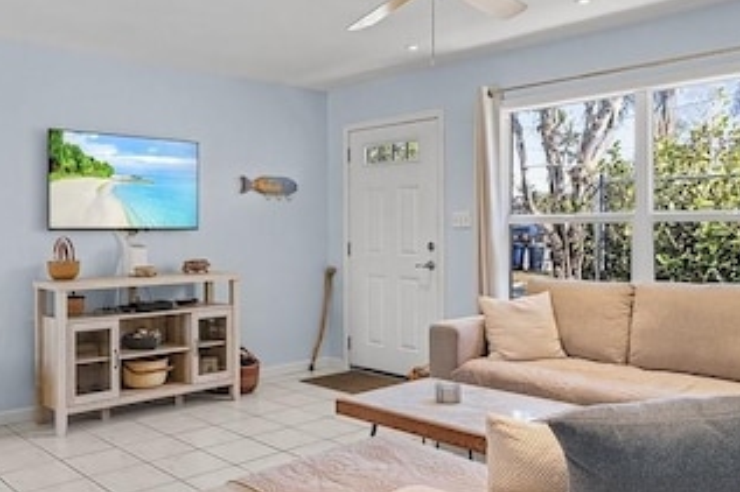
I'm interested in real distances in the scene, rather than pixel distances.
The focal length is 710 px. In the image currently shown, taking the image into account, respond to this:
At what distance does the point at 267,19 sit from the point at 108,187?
1.63 m

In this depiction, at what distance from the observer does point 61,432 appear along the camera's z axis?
397cm

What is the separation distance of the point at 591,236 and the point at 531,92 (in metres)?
1.03

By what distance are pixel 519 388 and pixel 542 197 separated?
1674 mm

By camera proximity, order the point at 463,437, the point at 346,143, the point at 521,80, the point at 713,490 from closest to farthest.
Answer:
1. the point at 713,490
2. the point at 463,437
3. the point at 521,80
4. the point at 346,143

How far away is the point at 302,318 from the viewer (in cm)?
594

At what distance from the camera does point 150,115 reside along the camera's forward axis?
488 centimetres

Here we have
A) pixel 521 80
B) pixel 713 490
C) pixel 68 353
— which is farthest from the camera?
pixel 521 80

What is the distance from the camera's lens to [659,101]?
4440mm

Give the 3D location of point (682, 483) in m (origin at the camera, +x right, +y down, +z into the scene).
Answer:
(0.46, 0.36, 1.15)

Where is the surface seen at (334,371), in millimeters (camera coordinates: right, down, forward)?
(-315, 1043, 5945)

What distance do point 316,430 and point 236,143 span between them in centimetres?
236

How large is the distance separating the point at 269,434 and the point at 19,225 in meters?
2.03

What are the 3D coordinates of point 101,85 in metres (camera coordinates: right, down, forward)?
(-1.83, -1.09, 4.60)

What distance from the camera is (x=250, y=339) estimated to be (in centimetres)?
554

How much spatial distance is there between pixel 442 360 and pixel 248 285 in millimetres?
2012

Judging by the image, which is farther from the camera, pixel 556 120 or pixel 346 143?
pixel 346 143

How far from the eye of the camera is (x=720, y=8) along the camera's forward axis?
13.4 feet

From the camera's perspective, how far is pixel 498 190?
16.3 ft

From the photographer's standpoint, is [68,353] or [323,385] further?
[323,385]

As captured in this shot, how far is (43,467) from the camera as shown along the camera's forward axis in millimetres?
3440

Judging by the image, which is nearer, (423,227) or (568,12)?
(568,12)

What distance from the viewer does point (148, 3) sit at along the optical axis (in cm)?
356
